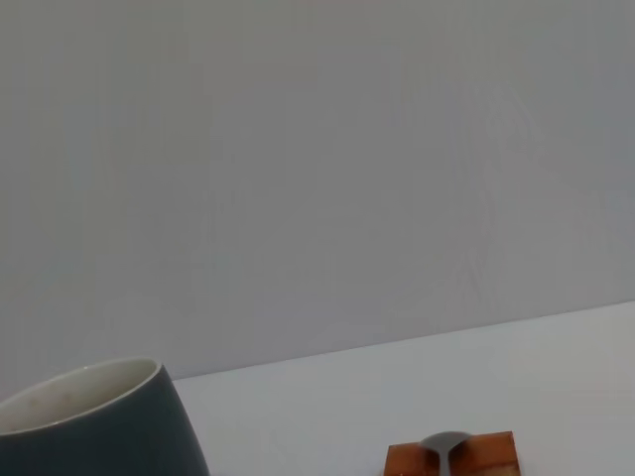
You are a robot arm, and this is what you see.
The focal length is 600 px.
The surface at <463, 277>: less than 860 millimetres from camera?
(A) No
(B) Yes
B

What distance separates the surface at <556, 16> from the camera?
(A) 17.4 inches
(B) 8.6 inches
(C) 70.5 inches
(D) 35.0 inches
A

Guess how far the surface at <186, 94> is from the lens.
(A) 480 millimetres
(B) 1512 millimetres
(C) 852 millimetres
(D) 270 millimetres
A

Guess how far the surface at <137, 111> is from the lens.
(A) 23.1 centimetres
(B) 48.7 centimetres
B

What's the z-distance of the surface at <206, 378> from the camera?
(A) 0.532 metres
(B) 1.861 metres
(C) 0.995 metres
A

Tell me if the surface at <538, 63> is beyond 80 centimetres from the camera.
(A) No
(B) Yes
A

